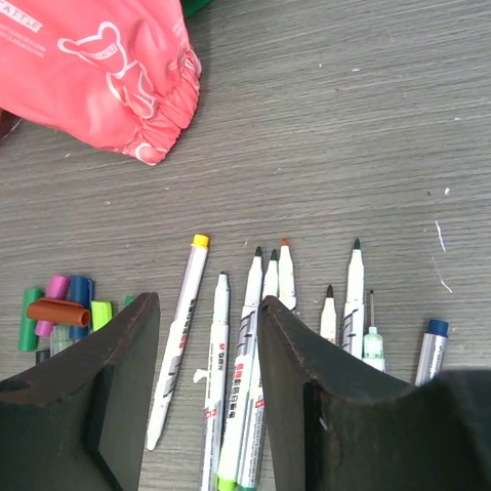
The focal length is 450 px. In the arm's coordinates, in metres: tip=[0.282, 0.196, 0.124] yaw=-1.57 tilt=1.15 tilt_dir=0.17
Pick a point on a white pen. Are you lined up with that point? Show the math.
White pen: at (178, 330)
Where the gripper would land if lowered vertically: (275, 328)
Gap right in the picture ≈ -0.055 m
Gap up in the picture ≈ -0.001 m
Picture right, in the arm's axes = (cos(yaw), sin(yaw)) = (cos(-1.57), sin(-1.57)) = (0.001, -1.000)
Picture up, in the arm's axes = (-sin(yaw), cos(yaw)) = (1.000, 0.001)
Move = gap right × picture right + gap up × picture up = -0.055 × (0.001, -1.000) + (-0.001) × (1.000, 0.001) = (-0.001, 0.055) m
New position = tip + move = (0.282, 0.196) + (-0.001, 0.055) = (0.281, 0.251) m
Length of the move = √((-0.001)² + 0.055²) = 0.055 m
Lined up (within 0.02 m)? 0.055 ≥ 0.02, so no
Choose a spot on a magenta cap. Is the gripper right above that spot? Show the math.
Magenta cap: at (57, 287)
Where the gripper would land if lowered vertically: (275, 328)
Gap right in the picture ≈ -0.140 m
Gap up in the picture ≈ 0.028 m
Picture right, in the arm's axes = (cos(yaw), sin(yaw)) = (cos(-1.57), sin(-1.57)) = (0.001, -1.000)
Picture up, in the arm's axes = (-sin(yaw), cos(yaw)) = (1.000, 0.001)
Move = gap right × picture right + gap up × picture up = -0.140 × (0.001, -1.000) + 0.028 × (1.000, 0.001) = (0.028, 0.140) m
New position = tip + move = (0.282, 0.196) + (0.028, 0.140) = (0.310, 0.336) m
Length of the move = √(0.028² + 0.140²) = 0.143 m
Lined up (within 0.02 m)? 0.143 ≥ 0.02, so no
